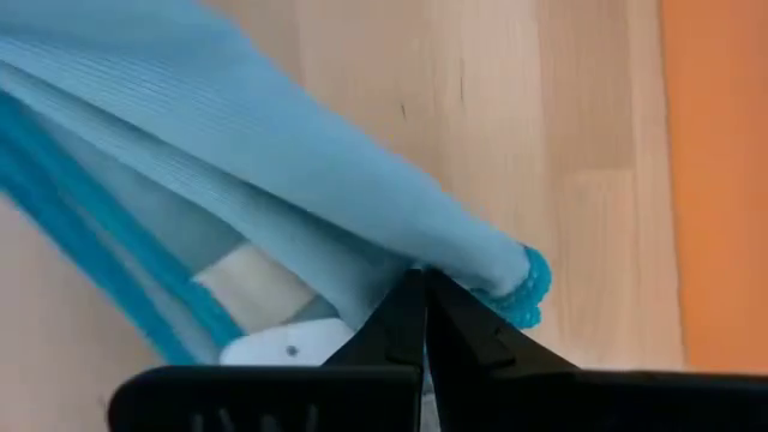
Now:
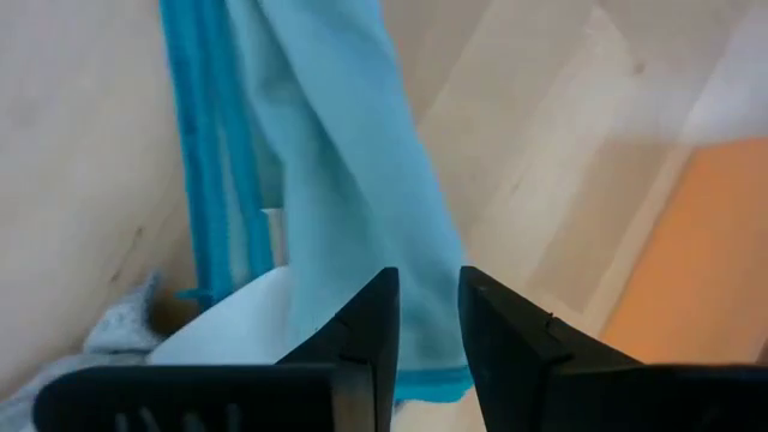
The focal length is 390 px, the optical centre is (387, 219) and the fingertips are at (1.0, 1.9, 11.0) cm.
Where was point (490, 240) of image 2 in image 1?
[469, 159]
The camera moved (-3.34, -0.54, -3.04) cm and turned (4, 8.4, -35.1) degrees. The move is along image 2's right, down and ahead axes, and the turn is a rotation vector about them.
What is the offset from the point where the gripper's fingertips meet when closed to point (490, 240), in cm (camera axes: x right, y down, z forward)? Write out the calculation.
Match in image 1: (469, 159)
Lens distortion: small
With the camera's turn undone = (469, 159) rotated by (-4, -8.4, 35.1) degrees = (425, 226)
Disparity in x = 425 − 490 = -65 px
Pixels from centre = 425 − 387 = 38 px
Depth = (focal length × move right − pixels from centre × move ahead) ÷ disparity = (390 × (-3.34) − 38 × (-3.04)) ÷ (-65) = (-1302.6 − (-115.52)) ÷ (-65) = -1187.08 ÷ (-65) = 18.3 cm
Right of the camera = (x − centre x) × depth ÷ focal length = (490 − 387) × 18.3 ÷ 390 = 4.8 cm
Down from the camera = (y − centre y) × depth ÷ focal length = (240 − 219) × 18.3 ÷ 390 = 1.0 cm
From the fingertips = (right, down, depth) − fingertips = (4.8, 1.0, 18.3) − (1.0, 1.9, 11.0) = (3.8, -0.9, 7.3) cm
Would the fingertips close on that exact spot? no
